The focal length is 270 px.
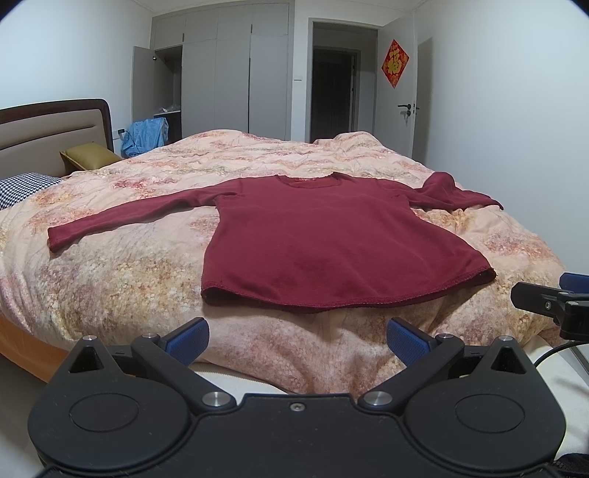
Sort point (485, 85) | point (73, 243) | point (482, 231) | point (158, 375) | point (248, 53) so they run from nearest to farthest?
1. point (158, 375)
2. point (73, 243)
3. point (482, 231)
4. point (485, 85)
5. point (248, 53)

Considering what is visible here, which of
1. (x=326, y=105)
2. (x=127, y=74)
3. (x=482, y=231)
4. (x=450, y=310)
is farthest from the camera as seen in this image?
(x=326, y=105)

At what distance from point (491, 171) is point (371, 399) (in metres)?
2.190

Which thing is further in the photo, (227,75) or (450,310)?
(227,75)

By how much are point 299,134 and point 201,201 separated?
8.937 feet

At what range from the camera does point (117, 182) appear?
2.492 ft

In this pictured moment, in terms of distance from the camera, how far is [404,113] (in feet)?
7.419

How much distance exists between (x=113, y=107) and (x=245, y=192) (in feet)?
8.418

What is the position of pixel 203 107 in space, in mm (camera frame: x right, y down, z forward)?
(-1070, -1653, 2716)

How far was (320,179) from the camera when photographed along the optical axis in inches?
29.01

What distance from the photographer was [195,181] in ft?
2.349

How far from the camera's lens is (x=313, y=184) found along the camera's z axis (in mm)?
693

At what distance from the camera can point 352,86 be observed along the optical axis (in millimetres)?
3939

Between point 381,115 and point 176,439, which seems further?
point 381,115

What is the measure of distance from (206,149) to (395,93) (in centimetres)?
199.7

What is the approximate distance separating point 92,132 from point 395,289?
2347 mm

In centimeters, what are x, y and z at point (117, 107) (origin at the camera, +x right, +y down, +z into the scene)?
(-182.6, -146.0, 206.9)

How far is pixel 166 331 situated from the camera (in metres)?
0.256

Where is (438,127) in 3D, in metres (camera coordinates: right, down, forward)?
(1.378, -1.209, 2.237)

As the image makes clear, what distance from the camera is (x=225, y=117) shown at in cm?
278.9

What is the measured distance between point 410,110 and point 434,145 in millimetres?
460

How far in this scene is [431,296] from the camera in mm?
300

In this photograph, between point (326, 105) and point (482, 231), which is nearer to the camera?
point (482, 231)
